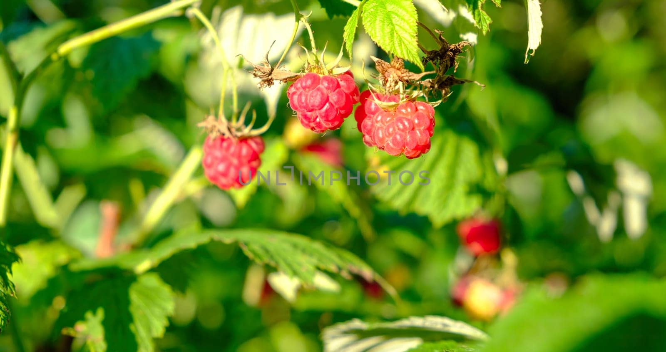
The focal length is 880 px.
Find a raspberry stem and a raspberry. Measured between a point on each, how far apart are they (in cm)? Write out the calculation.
Raspberry stem: pixel (223, 61), depth ≈ 22.7 cm
Raspberry: pixel (397, 126), depth ≈ 19.4 cm
Offset in the image plane ≈ 4.6 cm
Depth offset = 22.7 - 19.4 = 3.3 cm
Straight-line distance = √(offset in the image plane² + depth offset²) = √(4.6² + 3.3²) = 5.7 cm
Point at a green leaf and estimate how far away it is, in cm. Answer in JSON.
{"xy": [254, 245], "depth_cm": 23.0}
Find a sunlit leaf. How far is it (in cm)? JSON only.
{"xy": [437, 179], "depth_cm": 26.8}
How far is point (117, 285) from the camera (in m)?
0.230
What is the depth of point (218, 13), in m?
0.247
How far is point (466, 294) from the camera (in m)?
0.337
